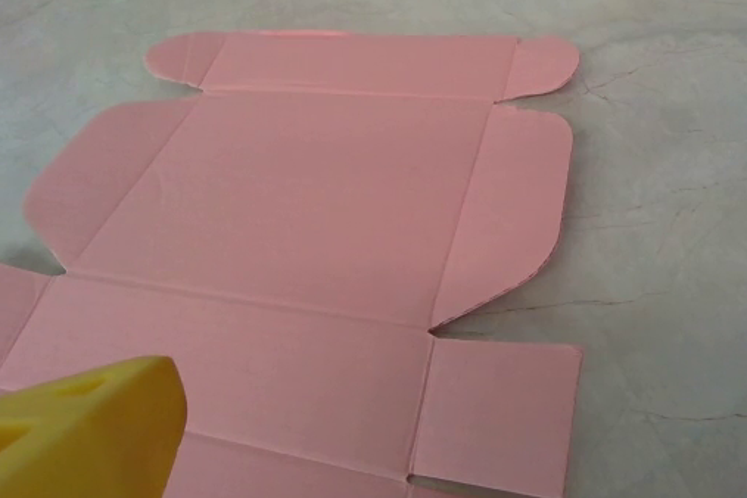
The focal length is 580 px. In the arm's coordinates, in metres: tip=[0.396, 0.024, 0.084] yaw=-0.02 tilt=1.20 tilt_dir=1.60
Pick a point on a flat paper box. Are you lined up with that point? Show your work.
Flat paper box: at (320, 196)
Spot straight below the gripper: (510, 494)
Offset right in the image ≈ -0.066 m
Offset up in the image ≈ 0.104 m
Image right, in the arm's axes = (cos(yaw), sin(yaw)) = (cos(-0.02), sin(-0.02)) = (1.000, -0.020)
Image up, in the arm's axes = (-sin(yaw), cos(yaw)) = (0.020, 1.000)
Move = offset right × image right + offset up × image up = -0.066 × (1.000, -0.020) + 0.104 × (0.020, 1.000) = (-0.064, 0.105) m
Goal = tip + move = (0.396, 0.024) + (-0.064, 0.105) = (0.332, 0.129) m
Distance to move = √((-0.064)² + 0.105²) = 0.123 m
Lined up (within 0.02 m)? 0.123 ≥ 0.02, so no
